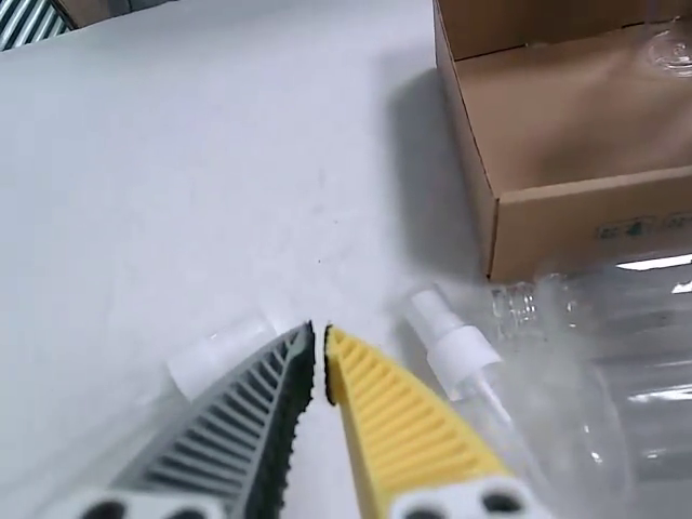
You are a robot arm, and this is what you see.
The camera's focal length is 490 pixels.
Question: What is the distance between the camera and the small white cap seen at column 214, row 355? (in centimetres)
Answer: Around 19.3 cm.

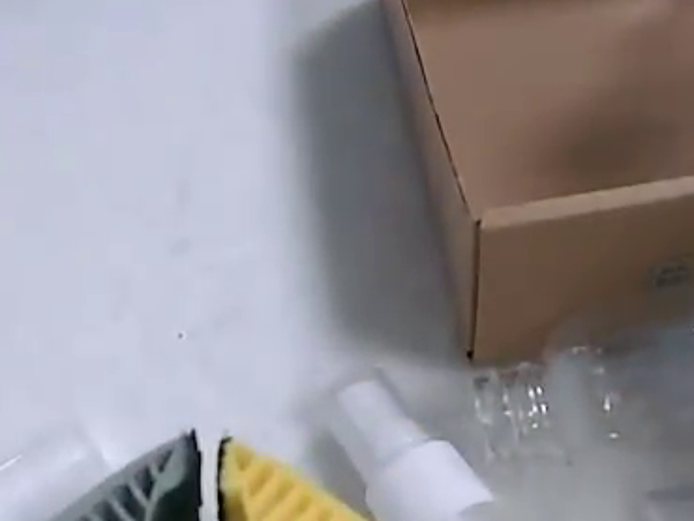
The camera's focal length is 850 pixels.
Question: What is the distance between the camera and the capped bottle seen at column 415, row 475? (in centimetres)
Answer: Around 16.6 cm.

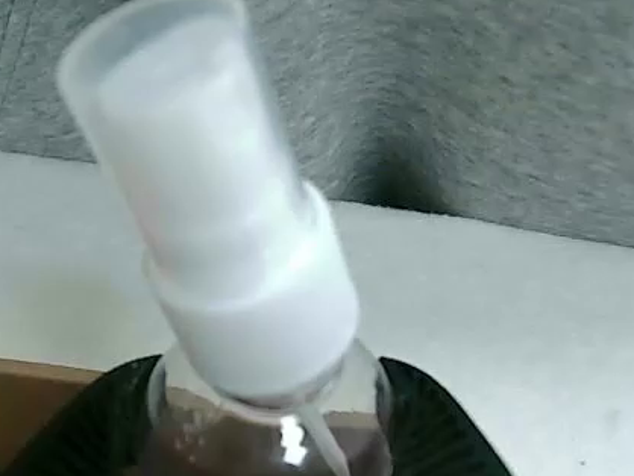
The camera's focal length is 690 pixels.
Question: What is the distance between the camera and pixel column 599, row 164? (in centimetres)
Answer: Around 21.6 cm.

